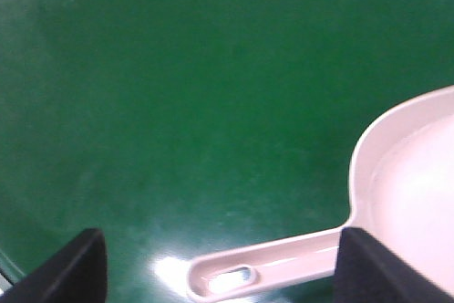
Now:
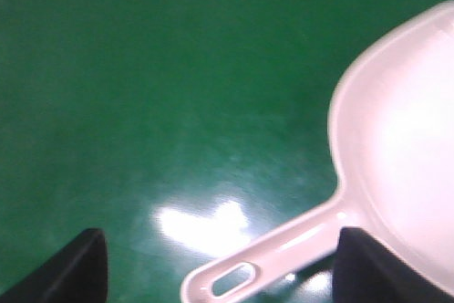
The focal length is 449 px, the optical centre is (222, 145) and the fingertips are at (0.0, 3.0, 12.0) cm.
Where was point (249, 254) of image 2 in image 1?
[252, 258]
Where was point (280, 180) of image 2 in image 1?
[293, 209]
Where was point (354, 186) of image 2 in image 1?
[364, 219]
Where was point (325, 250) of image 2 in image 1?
[327, 270]
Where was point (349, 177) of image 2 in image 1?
[361, 210]
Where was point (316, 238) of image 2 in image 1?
[320, 259]
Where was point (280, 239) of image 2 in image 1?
[285, 251]
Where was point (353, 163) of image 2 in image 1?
[367, 200]
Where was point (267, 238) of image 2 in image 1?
[273, 247]
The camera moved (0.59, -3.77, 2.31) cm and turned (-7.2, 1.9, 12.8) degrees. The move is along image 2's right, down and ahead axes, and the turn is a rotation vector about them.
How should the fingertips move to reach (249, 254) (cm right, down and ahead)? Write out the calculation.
Match in image 1: (252, 258)
Lens distortion: small
With the camera's turn undone = (252, 258) rotated by (7.2, -1.9, -12.8) degrees = (254, 192)
Parallax in y = 192 − 254 = -62 px
Pixels from centre = 192 − 145 = 47 px
Depth = (focal length × move down − pixels from centre × move ahead) ÷ parallax = (449 × (-3.77) − 47 × 2.31) ÷ (-62) = (-1692.73 − 108.57) ÷ (-62) = -1801.3 ÷ (-62) = 29.1 cm
Right of the camera = (x − centre x) × depth ÷ focal length = (249 − 222) × 29.1 ÷ 449 = 1.7 cm
Down from the camera = (y − centre y) × depth ÷ focal length = (254 − 145) × 29.1 ÷ 449 = 7.1 cm
From the fingertips = (right, down, depth) − fingertips = (1.7, 7.1, 29.1) − (0.0, 3.0, 12.0) = (1.7, 4.1, 17.1) cm
Would closing now pinch that exact spot? no
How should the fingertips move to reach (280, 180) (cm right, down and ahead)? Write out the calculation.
Match in image 1: (293, 209)
Lens distortion: small
With the camera's turn undone = (293, 209) rotated by (7.2, -1.9, -12.8) degrees = (283, 137)
Parallax in y = 137 − 180 = -43 px
Pixels from centre = 137 − 145 = -8 px
Depth = (focal length × move down − pixels from centre × move ahead) ÷ parallax = (449 × (-3.77) − (-8) × 2.31) ÷ (-43) = (-1692.73 − (-18.48)) ÷ (-43) = -1674.25 ÷ (-43) = 38.9 cm
Right of the camera = (x − centre x) × depth ÷ focal length = (280 − 222) × 38.9 ÷ 449 = 5.0 cm
Down from the camera = (y − centre y) × depth ÷ focal length = (180 − 145) × 38.9 ÷ 449 = 3.0 cm
From the fingertips = (right, down, depth) − fingertips = (5.0, 3.0, 38.9) − (0.0, 3.0, 12.0) = (5.0, 0.0, 26.9) cm
Would closing now pinch that exact spot? no
